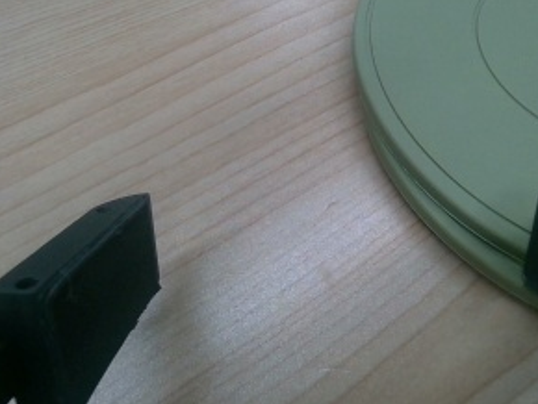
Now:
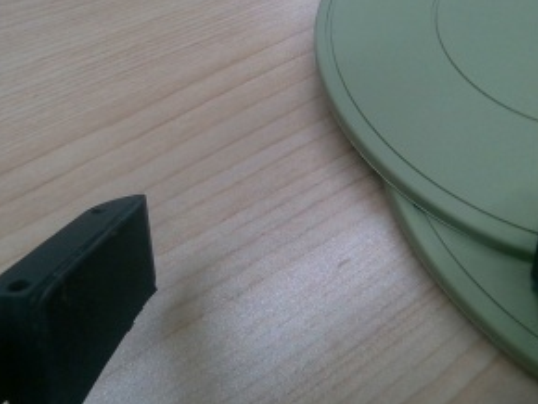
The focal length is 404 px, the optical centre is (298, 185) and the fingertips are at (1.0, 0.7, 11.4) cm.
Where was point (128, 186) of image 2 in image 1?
[125, 142]
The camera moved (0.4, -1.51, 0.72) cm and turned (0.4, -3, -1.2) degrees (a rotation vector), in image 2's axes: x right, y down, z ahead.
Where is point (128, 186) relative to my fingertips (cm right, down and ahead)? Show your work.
Match in image 1: (125, 142)
Lens distortion: small
Corrected for the turn = (125, 142) rotated by (-0.4, 3, 1.2) degrees = (151, 142)
Shift in y = 142 − 186 = -44 px
Pixels from centre = 142 − 185 = -43 px
Depth = (focal length × move down − pixels from centre × move ahead) / shift = (404 × (-1.51) − (-43) × 0.72) / (-44) = (-610.04 − (-30.96)) / (-44) = -579.08 / (-44) = 13.2 cm
Right of the camera = (x − centre x) × depth / focal length = (128 − 298) × 13.2 / 404 = -5.6 cm
Down from the camera = (y − centre y) × depth / focal length = (186 − 185) × 13.2 / 404 = 0.0 cm
From the fingertips = (right, down, depth) − fingertips = (-5.6, 0.0, 13.2) − (1.0, 0.7, 11.4) = (-6.6, -0.7, 1.8) cm
Would the fingertips close on that exact spot? no
